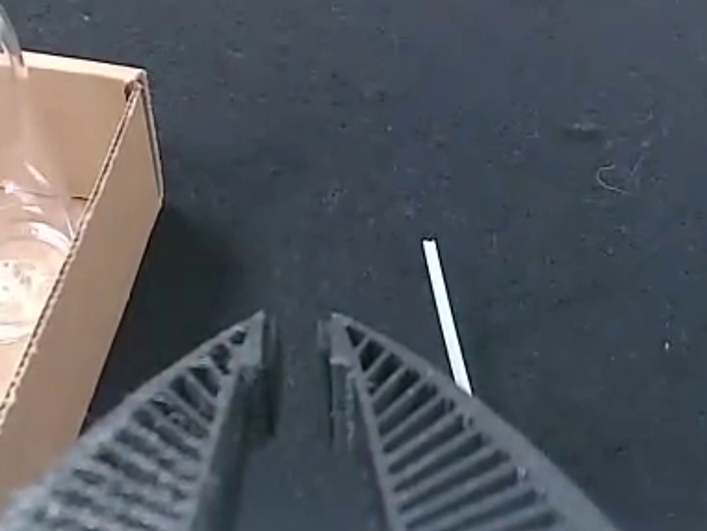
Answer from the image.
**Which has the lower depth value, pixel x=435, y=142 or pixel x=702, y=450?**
Pixel x=702, y=450

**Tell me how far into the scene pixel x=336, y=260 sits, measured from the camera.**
25.8 centimetres

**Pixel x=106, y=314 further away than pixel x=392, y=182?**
No

